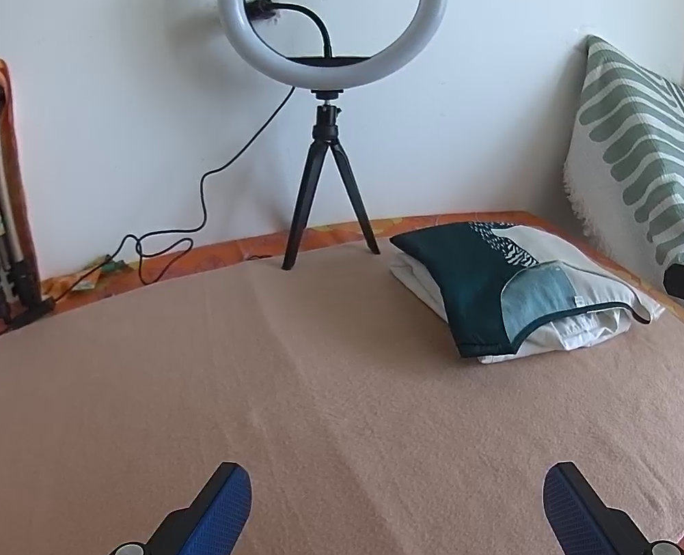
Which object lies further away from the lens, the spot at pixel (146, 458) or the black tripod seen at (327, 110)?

the black tripod seen at (327, 110)

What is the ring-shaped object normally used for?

It is normally used to light a subject evenly for photos or videos.

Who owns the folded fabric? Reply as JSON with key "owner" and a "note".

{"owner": null, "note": "The photo can't tell who owns it."}

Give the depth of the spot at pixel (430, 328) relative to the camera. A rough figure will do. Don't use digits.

sixteen inches

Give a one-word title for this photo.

Bedding

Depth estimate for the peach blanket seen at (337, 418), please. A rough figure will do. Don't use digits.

twelve inches

